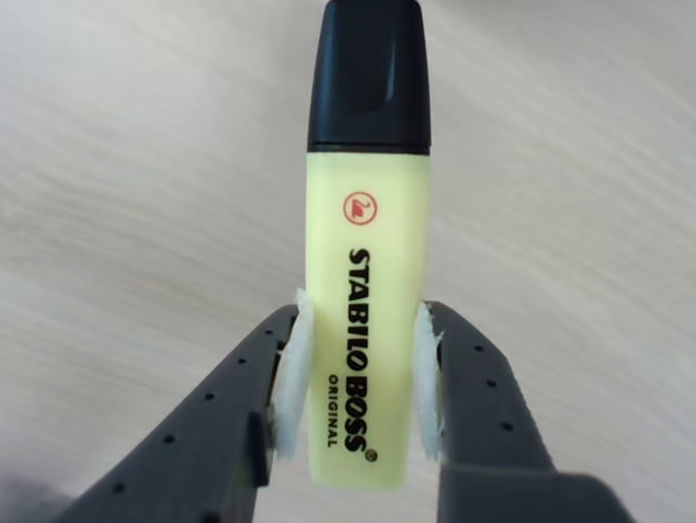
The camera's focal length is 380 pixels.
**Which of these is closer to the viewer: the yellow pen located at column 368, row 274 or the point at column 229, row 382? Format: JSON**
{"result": "point at column 229, row 382"}

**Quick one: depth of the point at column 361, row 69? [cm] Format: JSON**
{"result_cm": 10.5}

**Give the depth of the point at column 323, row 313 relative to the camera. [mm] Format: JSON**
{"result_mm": 113}

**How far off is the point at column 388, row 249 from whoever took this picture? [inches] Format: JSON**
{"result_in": 4.3}

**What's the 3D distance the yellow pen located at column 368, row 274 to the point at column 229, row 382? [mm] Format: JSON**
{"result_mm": 50}

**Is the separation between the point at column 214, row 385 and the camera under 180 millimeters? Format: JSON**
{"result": true}

